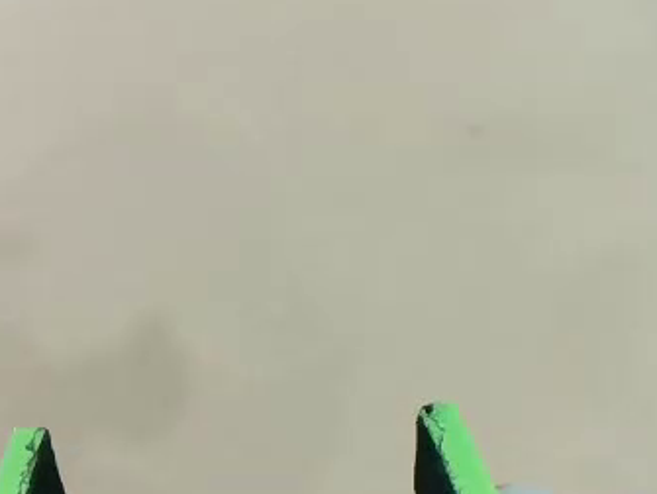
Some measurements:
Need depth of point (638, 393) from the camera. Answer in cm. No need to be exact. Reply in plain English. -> The camera is separated from point (638, 393) by 47 centimetres.
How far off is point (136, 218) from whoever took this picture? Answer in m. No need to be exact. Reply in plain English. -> The distance between the lens and point (136, 218) is 0.37 metres.
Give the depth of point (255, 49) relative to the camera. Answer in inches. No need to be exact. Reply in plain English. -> The camera sees point (255, 49) at a depth of 16 inches.
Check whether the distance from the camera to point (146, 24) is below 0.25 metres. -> nope
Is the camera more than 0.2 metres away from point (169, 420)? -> yep
